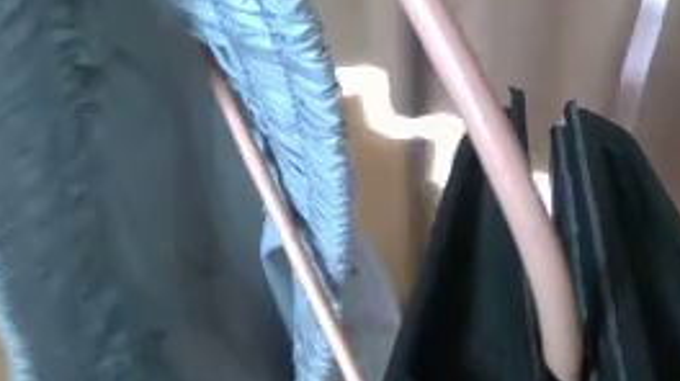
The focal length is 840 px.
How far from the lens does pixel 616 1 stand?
92.0 cm

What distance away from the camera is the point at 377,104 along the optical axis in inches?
60.22

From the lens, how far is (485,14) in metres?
1.111

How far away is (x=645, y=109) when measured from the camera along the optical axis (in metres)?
1.009

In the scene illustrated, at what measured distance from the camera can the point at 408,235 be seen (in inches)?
54.83

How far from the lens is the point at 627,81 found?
99.7 cm
